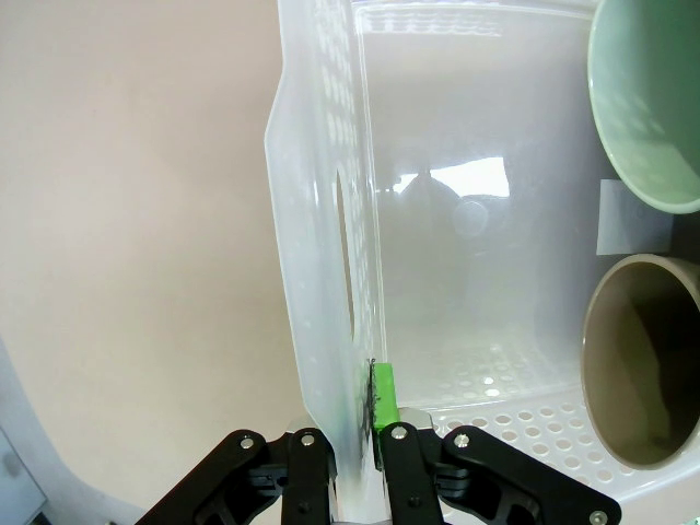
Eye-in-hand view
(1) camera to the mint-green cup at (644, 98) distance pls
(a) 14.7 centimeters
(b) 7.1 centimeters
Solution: (a)
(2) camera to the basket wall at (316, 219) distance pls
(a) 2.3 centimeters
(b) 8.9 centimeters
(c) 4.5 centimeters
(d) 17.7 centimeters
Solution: (b)
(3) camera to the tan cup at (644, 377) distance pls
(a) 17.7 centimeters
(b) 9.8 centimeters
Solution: (a)
